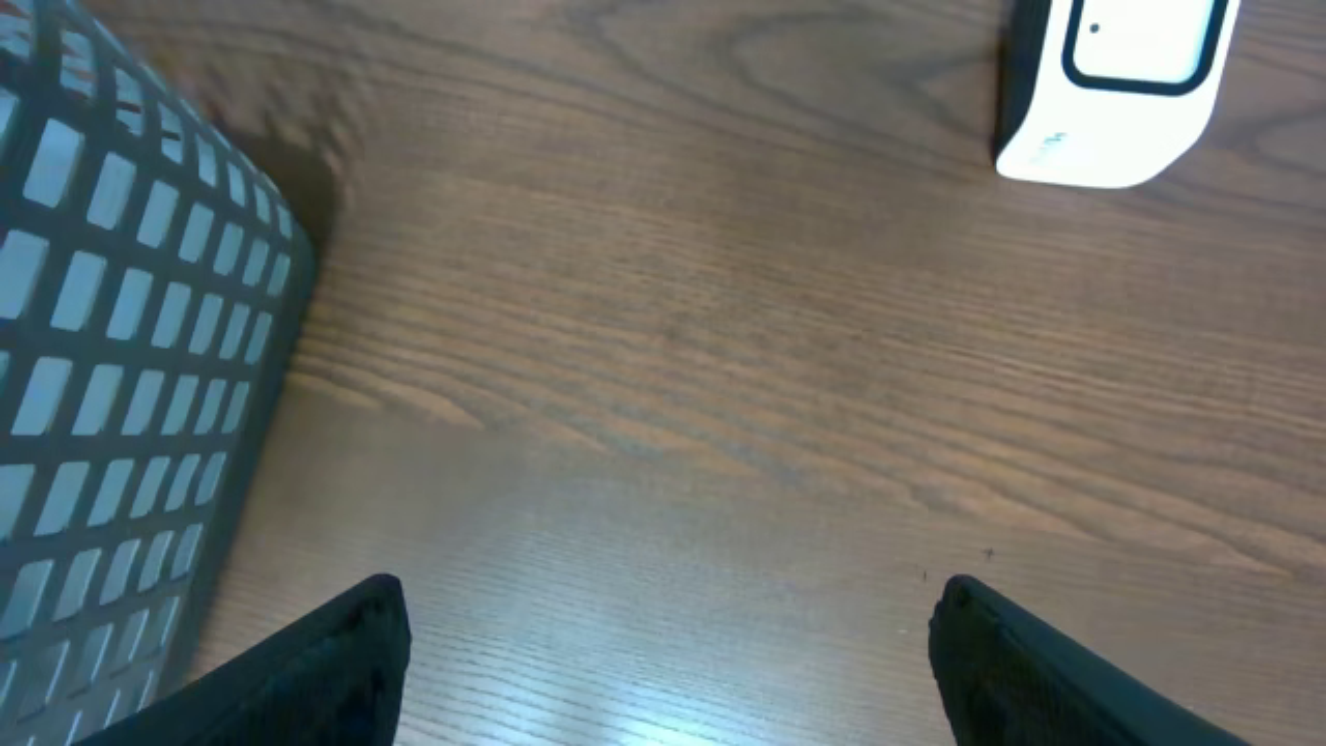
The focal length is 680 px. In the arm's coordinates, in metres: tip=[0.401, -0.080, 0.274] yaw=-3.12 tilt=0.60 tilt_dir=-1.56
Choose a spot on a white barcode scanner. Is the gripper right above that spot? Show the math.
White barcode scanner: at (1111, 61)
Going straight down, the gripper lands at: (662, 504)
Offset right in the picture: about 0.220 m
Offset up in the picture: about 0.220 m
Picture right, in the arm's axes = (cos(yaw), sin(yaw)) = (cos(-3.12), sin(-3.12)) = (-1.000, -0.022)
Picture up, in the arm's axes = (-sin(yaw), cos(yaw)) = (0.022, -1.000)
Move = offset right * picture right + offset up * picture up = 0.220 * (-1.000, -0.022) + 0.220 * (0.022, -1.000) = (-0.215, -0.225) m
Goal = tip + move = (0.401, -0.080) + (-0.215, -0.225) = (0.186, -0.305) m
Length of the move = sqrt((-0.215)^2 + (-0.225)^2) = 0.311 m
Lined up (within 0.02 m)? 0.311 >= 0.02, so no
